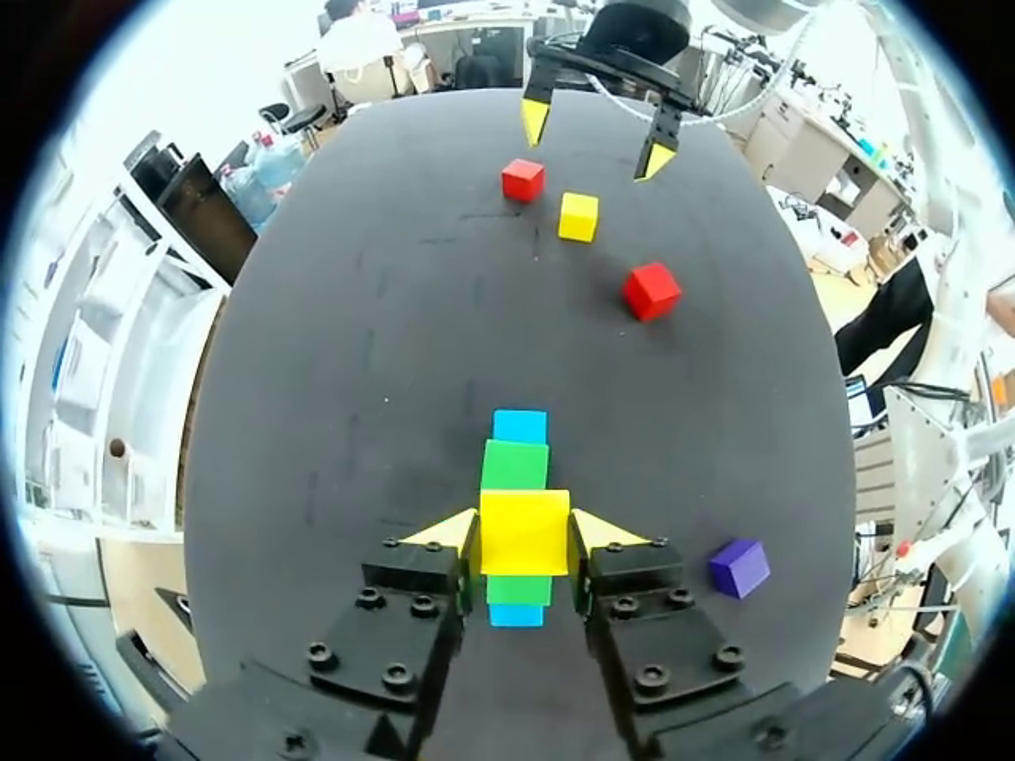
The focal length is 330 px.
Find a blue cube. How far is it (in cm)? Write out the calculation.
Location: (524, 427)
Edge pixels: (494, 424), (546, 428)
Size in the image = √((546 - 494)² + (428 - 424)²) = 52 px
Actual size ≈ 3.0 cm
Distance from the camera = focal length · actual size / size in the image = 330 · 3.0 / 52 = 19.0 cm
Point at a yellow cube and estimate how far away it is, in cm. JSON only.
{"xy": [524, 523], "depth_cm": 10.6}
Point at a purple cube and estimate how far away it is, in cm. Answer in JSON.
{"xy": [738, 566], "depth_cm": 16.2}
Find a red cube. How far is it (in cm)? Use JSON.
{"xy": [524, 178], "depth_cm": 26.4}
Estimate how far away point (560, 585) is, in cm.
18.8
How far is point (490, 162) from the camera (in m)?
0.32
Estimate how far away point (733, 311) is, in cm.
25.7
